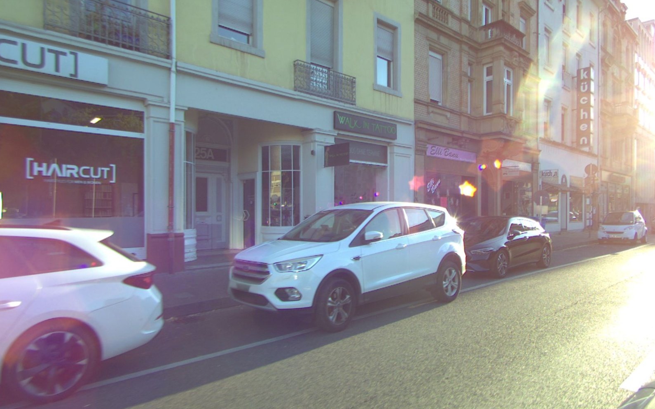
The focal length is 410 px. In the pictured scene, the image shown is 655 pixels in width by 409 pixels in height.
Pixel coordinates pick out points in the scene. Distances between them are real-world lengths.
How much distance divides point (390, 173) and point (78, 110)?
9658mm

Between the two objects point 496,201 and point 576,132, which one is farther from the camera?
point 576,132

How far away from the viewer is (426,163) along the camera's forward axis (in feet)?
50.9

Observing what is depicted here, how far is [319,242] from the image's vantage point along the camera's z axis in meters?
5.46

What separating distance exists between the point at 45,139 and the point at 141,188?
5089mm

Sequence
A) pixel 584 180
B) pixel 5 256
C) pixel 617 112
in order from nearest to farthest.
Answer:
pixel 5 256, pixel 584 180, pixel 617 112

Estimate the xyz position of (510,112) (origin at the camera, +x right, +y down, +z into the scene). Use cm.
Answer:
(766, -372, 1792)

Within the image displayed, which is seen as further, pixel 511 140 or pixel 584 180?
pixel 584 180

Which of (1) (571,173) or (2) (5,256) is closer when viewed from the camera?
(2) (5,256)

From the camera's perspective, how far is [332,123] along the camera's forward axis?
1217 centimetres

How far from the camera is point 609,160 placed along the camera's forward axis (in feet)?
108

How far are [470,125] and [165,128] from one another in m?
13.3

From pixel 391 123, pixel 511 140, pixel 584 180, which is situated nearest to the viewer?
pixel 391 123

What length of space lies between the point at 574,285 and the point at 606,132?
99.9 ft

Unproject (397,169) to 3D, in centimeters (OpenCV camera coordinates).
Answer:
(241, -118, 1444)

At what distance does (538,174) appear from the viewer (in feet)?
74.6

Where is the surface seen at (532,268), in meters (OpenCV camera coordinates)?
(5.27, 1.60, 10.99)

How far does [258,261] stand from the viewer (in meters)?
5.25

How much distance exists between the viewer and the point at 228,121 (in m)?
12.9

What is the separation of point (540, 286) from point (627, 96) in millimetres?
36477

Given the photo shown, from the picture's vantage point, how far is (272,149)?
13905mm

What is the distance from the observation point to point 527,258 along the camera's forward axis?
10833 millimetres

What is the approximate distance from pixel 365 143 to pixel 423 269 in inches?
302
